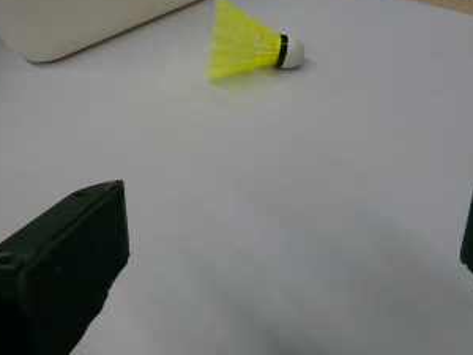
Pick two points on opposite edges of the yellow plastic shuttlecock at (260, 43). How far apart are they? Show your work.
Physical span ≈ 7.6 cm
Edge pixels: (211, 38), (302, 48)
Span in the image = √((302 - 211)² + (48 - 38)²) = 92 px
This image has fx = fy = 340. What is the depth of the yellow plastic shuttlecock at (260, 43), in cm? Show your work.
Depth = focal length · physical span / span in the image = 340 · 7.6 / 92 = 28.1 cm
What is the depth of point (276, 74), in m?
0.287
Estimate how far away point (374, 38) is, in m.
0.318
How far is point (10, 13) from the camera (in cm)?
28.9
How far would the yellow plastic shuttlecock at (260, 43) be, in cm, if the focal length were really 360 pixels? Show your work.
Depth = focal length · physical span / span in the image = 360 · 7.6 / 92 = 29.7 cm
